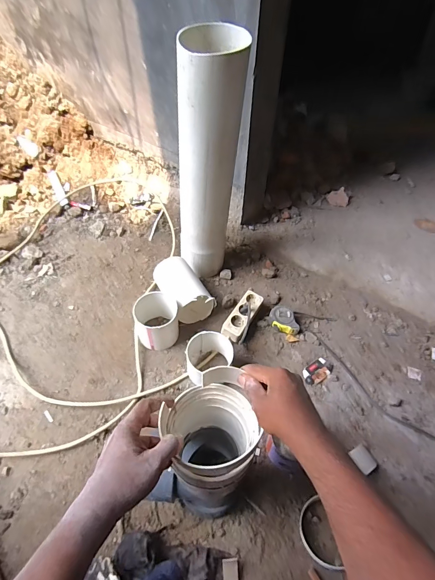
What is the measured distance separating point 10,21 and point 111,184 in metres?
0.75

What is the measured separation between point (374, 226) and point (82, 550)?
126.7cm

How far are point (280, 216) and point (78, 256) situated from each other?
746 mm

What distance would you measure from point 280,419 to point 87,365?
2.167 ft

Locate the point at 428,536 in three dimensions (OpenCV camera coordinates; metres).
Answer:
(0.405, 0.474, 0.639)

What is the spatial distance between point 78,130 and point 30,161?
0.25m

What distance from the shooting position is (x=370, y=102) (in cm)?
205.1

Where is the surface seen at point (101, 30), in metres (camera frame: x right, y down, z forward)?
(-0.376, -0.840, 1.077)

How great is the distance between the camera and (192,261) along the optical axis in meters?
1.06

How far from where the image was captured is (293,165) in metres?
1.36

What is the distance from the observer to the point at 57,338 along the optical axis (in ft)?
3.10

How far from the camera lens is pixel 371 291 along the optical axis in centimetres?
102.3

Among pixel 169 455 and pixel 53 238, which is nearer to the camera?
pixel 169 455

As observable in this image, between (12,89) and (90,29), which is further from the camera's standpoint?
(12,89)

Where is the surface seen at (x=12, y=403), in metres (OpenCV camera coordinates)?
(-0.504, 0.278, 0.819)

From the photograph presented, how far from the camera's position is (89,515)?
31.2 centimetres

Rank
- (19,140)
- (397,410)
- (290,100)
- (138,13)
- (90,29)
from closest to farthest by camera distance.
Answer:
(397,410), (138,13), (90,29), (19,140), (290,100)

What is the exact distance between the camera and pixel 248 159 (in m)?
1.02

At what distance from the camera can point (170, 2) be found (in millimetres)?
879

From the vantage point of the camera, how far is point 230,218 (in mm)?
1189

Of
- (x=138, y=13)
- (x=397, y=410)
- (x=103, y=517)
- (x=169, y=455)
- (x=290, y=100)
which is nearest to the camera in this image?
(x=103, y=517)

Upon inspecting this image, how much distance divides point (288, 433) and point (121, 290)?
81.7 cm

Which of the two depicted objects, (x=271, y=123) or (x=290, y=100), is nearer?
(x=271, y=123)
